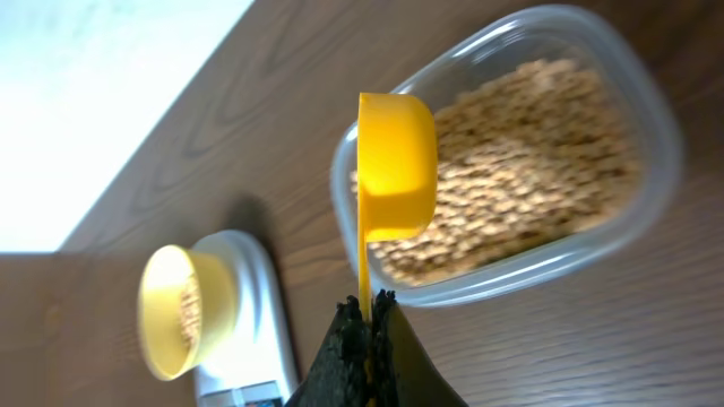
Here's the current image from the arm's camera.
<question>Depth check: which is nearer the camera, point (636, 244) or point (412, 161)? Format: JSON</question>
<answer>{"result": "point (412, 161)"}</answer>
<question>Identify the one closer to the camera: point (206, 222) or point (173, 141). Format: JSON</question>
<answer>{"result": "point (206, 222)"}</answer>
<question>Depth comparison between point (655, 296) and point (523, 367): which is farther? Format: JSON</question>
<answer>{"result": "point (523, 367)"}</answer>
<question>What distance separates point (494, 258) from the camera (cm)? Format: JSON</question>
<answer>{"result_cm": 18.2}</answer>
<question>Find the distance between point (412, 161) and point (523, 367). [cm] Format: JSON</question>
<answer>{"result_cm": 17.3}</answer>
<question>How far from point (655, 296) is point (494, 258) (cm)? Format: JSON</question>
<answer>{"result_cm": 8.6}</answer>
